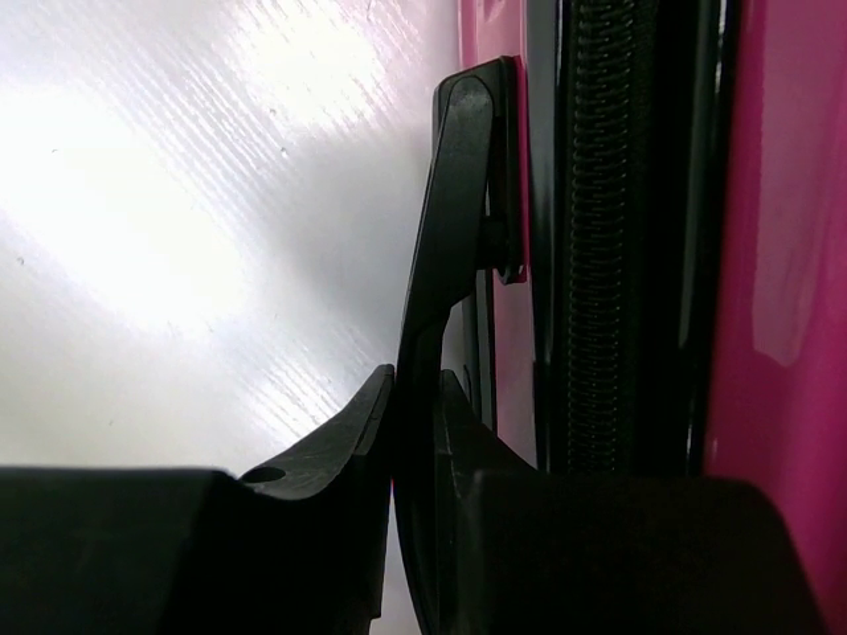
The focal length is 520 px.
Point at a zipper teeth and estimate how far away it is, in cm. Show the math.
Position in the image: (604, 45)
Opposite edges: (570, 235), (624, 236)
Span in pixels = √((624 - 570)² + (236 - 235)²) = 54 px
True span ≈ 1.0 cm
Distance = focal length · true span / span in pixels = 520 · 1.0 / 54 = 9.6 cm
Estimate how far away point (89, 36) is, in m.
0.15
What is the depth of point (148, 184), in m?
0.17
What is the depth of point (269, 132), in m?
0.17
